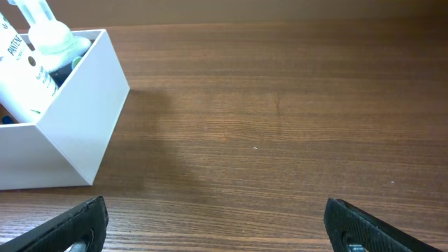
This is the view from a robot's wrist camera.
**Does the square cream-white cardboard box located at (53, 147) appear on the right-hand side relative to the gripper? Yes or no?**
No.

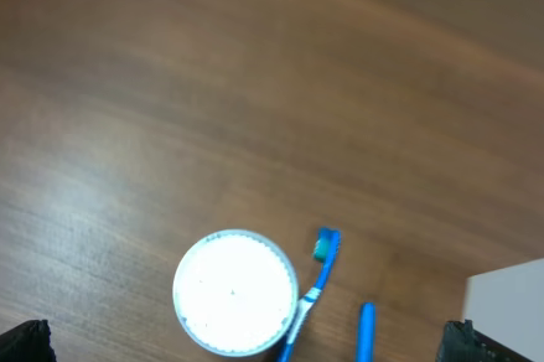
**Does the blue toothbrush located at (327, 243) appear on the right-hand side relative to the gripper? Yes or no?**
Yes.

